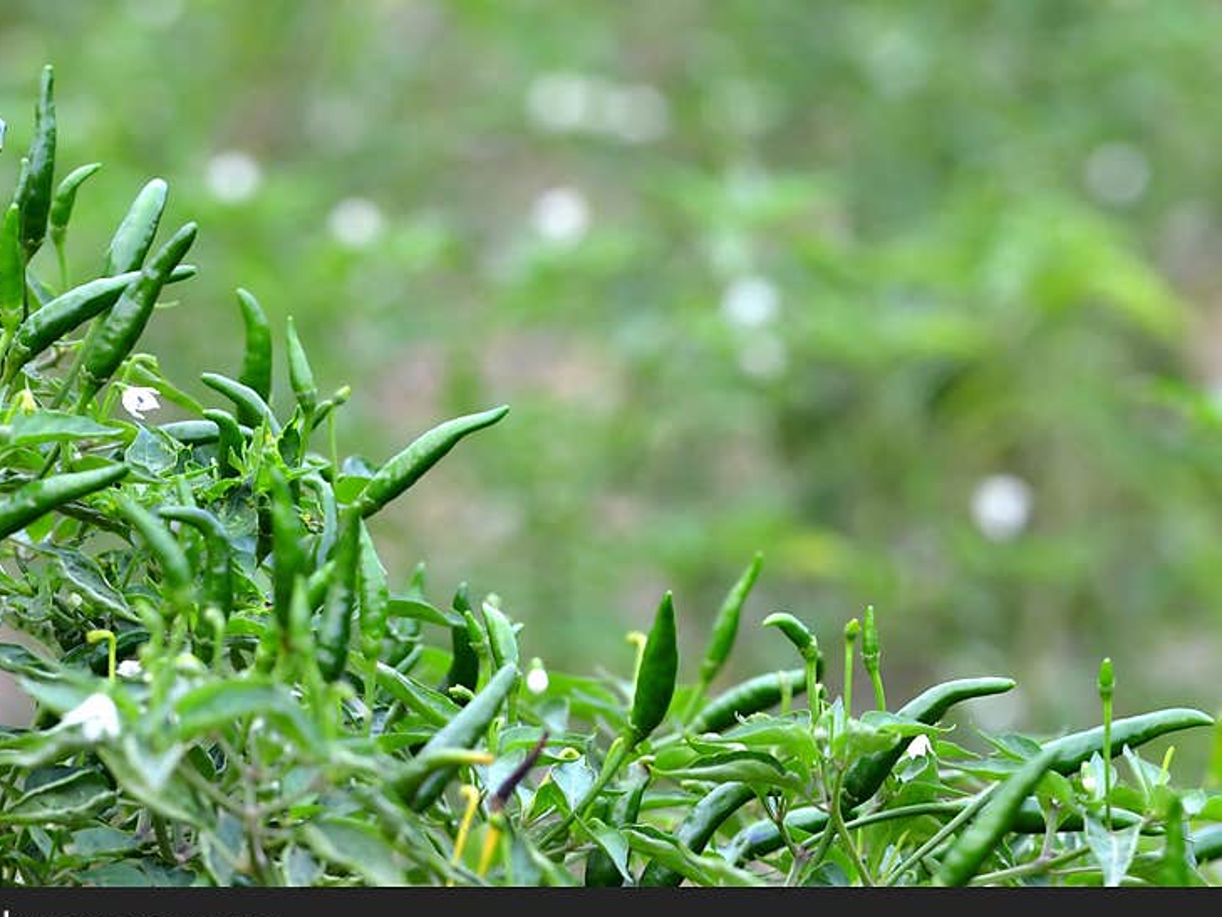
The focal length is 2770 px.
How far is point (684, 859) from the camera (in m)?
0.796
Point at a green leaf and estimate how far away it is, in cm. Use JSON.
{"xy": [238, 706], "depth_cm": 67.9}
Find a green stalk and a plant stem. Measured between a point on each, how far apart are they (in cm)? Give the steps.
Green stalk: at (1108, 726), depth ≈ 78.5 cm
Plant stem: at (1030, 867), depth ≈ 79.7 cm
Offset across the image ≈ 4.6 cm
Depth offset = 79.7 − 78.5 = 1.2 cm
Distance = √(offset across the image² + depth offset²) = √(4.6² + 1.2²) = 4.8 cm
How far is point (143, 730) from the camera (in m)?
0.691
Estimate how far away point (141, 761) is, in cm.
68.6
